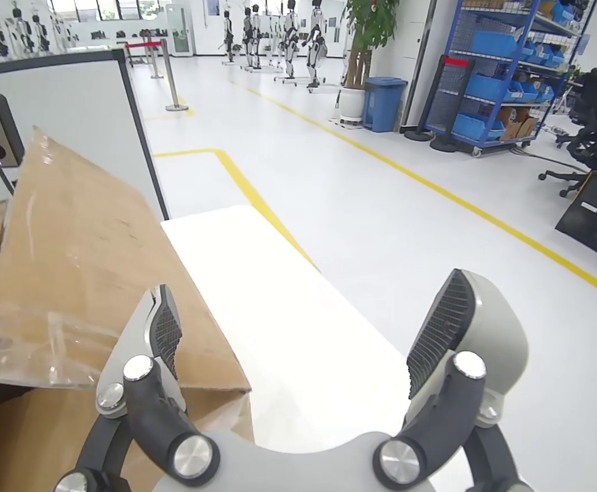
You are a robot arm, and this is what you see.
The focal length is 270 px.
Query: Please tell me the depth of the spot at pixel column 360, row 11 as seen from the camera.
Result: The spot at pixel column 360, row 11 sits about 2.36 m away.
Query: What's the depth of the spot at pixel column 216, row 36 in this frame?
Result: Somewhere near 5.08 m.
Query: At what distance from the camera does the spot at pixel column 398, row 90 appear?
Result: Approximately 2.76 m.
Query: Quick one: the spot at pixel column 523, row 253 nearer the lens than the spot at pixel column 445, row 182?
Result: Yes.
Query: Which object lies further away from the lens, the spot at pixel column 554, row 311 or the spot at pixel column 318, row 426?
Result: The spot at pixel column 554, row 311, I'd say.
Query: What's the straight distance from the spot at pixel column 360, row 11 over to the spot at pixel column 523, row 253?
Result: I'd say 2.37 m.
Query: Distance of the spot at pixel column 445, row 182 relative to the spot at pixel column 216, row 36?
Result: Close to 5.23 m.
